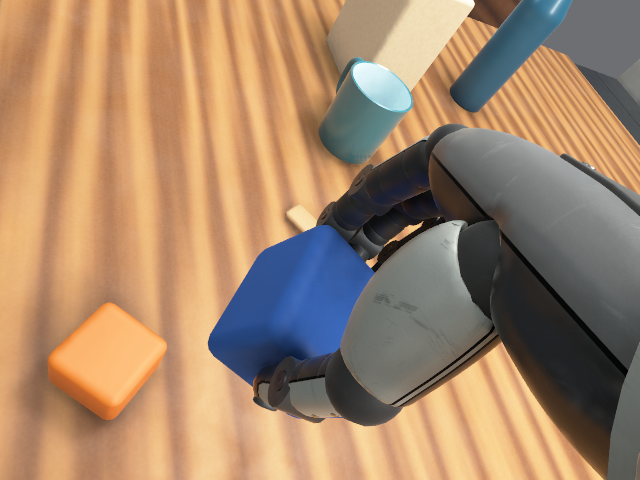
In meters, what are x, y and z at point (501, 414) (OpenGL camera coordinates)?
(0.175, -0.168, -0.420)

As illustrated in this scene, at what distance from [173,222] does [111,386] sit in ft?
0.53

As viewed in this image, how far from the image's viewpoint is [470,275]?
74 mm

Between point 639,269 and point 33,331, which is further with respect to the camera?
point 33,331

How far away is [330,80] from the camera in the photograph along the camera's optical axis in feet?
2.00

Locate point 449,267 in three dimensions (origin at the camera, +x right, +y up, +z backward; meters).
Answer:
(0.022, -0.005, -0.075)

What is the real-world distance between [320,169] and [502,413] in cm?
31.3

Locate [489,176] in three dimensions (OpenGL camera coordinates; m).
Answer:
(0.032, 0.012, -0.083)

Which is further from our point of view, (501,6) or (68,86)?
(501,6)

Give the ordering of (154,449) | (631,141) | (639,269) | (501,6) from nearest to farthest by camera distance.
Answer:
(639,269), (154,449), (631,141), (501,6)

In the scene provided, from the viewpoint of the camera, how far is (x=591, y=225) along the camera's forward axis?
6.2 cm

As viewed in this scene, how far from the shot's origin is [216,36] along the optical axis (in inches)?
21.57

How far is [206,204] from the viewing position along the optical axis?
0.40m

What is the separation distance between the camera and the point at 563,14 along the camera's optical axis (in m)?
0.62

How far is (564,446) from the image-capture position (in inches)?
17.04

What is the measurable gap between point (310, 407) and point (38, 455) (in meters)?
0.23

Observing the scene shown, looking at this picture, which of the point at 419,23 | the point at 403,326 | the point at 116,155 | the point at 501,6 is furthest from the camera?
the point at 501,6

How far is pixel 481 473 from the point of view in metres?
0.38

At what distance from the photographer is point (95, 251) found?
1.088ft

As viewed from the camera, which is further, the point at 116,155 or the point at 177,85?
the point at 177,85

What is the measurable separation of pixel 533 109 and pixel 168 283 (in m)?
0.83

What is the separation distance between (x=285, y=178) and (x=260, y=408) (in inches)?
9.36

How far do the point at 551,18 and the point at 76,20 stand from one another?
0.61m
